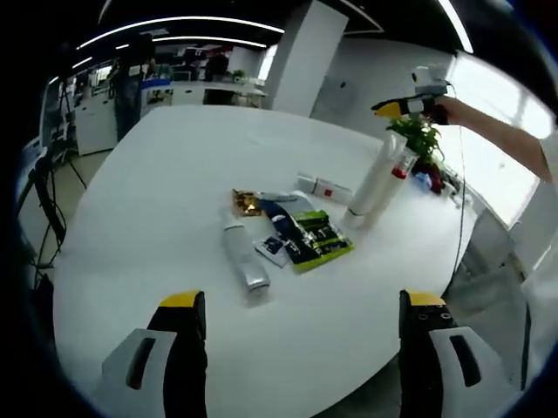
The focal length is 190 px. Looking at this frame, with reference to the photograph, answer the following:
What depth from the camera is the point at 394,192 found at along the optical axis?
30.6 cm

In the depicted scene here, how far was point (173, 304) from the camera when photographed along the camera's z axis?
0.252 feet

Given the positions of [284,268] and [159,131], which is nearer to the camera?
[284,268]

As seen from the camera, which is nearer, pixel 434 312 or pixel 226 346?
pixel 434 312

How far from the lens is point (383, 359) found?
15.5 cm

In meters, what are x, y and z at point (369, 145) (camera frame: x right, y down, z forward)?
(0.463, -0.443, 1.070)

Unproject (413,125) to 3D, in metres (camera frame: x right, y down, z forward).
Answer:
(0.678, -0.518, 0.830)

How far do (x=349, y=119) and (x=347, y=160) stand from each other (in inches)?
103.44

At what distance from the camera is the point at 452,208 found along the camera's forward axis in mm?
786

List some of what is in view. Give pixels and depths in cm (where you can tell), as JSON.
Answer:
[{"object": "tall white bottle", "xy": [376, 178], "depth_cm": 26.6}, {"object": "pillar", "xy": [306, 53]}, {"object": "white table", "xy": [157, 173], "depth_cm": 27.8}, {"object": "potted plant", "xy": [424, 139], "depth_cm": 80.6}, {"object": "silver tube", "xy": [244, 257], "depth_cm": 19.0}, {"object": "dark blue packet", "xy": [281, 219], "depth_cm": 28.3}]

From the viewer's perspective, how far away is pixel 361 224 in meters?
0.350

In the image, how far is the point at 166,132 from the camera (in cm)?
41.9

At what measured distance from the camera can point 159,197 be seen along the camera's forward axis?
9.46 inches

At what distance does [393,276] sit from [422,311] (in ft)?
0.728

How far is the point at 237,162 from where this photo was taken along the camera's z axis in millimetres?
390

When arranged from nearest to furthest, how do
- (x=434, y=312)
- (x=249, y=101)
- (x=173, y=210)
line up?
(x=434, y=312), (x=173, y=210), (x=249, y=101)

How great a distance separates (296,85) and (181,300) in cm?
294.6

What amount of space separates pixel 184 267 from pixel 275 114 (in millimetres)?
986
